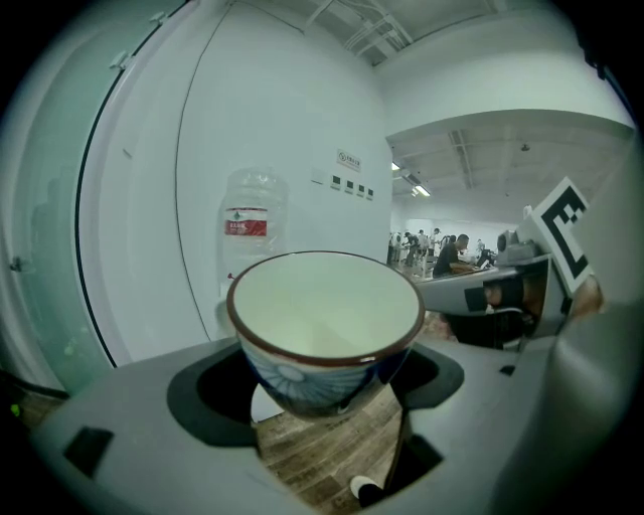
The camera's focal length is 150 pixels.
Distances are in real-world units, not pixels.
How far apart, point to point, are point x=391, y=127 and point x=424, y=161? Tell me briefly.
Somewhere around 3.49 m.
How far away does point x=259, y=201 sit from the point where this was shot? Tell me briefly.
The depth is 0.50 m.
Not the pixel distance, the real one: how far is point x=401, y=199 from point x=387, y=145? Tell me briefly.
They're about 4.96 m apart.
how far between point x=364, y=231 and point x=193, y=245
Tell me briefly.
It comes to 1.17 m.
